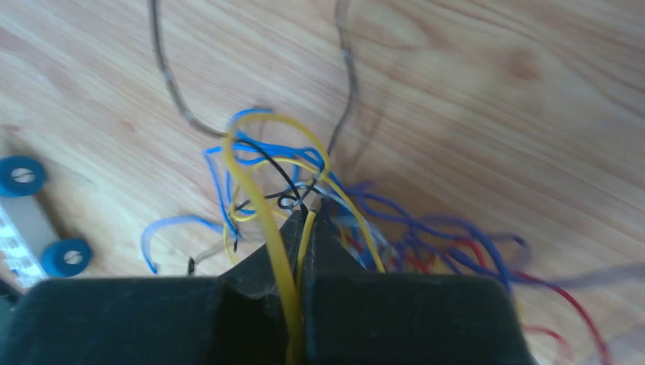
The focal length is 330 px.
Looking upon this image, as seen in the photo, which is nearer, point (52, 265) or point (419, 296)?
point (419, 296)

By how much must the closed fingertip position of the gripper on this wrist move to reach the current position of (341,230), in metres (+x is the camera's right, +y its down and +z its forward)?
(0.016, 0.005, 0.002)

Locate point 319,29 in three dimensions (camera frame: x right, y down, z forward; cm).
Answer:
(0.0, -5.6, 11.9)

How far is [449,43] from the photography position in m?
0.11

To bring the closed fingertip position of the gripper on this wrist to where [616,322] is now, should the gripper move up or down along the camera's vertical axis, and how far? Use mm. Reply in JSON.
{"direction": "down", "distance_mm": 36}

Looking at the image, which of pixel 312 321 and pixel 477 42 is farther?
pixel 477 42

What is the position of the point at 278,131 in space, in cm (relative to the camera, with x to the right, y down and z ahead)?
(-1.8, -2.1, 14.3)

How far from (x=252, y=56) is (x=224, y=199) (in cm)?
7.6

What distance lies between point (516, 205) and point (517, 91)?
0.04 m

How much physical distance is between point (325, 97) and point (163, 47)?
0.08m

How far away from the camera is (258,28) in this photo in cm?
12.8

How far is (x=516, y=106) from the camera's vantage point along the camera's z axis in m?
0.11

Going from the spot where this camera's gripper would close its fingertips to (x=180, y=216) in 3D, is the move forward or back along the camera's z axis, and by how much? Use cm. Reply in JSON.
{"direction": "forward", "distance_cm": 4.1}

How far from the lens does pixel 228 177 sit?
0.16m

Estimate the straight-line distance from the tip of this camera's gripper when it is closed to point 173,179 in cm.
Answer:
8.3

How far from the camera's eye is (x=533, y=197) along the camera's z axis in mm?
116

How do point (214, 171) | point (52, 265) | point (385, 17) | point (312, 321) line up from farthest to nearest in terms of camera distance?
1. point (52, 265)
2. point (214, 171)
3. point (385, 17)
4. point (312, 321)

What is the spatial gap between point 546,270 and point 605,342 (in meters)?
0.04

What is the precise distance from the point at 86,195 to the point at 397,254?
0.20 metres

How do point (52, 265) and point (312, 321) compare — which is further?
point (52, 265)

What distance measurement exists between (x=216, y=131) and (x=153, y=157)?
49 mm

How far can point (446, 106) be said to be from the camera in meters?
0.12

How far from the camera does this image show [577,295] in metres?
0.12

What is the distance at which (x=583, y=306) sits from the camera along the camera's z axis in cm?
12.6

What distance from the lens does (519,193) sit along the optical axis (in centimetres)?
11.8

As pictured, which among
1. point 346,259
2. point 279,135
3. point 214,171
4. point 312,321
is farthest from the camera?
point 214,171

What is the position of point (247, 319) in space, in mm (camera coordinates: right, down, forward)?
(-10, 20, 47)
